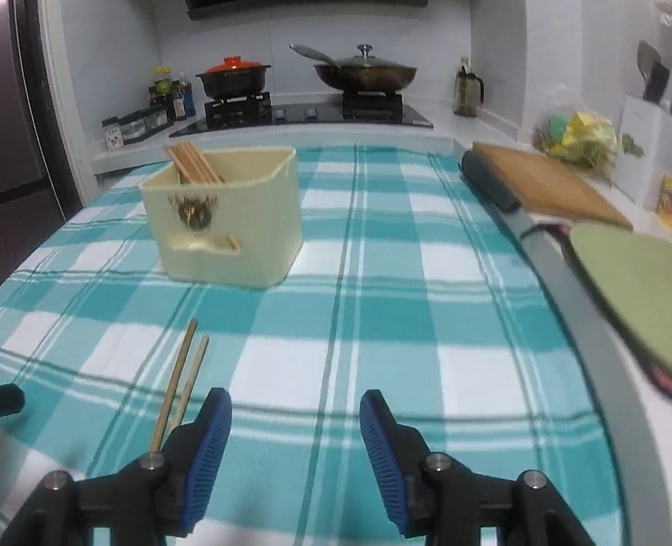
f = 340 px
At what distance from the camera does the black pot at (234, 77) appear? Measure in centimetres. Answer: In camera coordinates, the black pot at (234, 77) has a depth of 88.6 cm.
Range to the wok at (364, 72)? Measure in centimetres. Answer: The range from the camera to the wok at (364, 72) is 82.5 cm.
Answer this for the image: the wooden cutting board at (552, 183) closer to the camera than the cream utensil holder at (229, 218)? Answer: no
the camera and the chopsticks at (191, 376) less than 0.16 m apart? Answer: no
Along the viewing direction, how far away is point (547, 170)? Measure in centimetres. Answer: In camera coordinates, point (547, 170) has a depth of 52.2 cm.
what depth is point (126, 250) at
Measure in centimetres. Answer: From the viewpoint of this photo, point (126, 250) is 44.3 cm away.
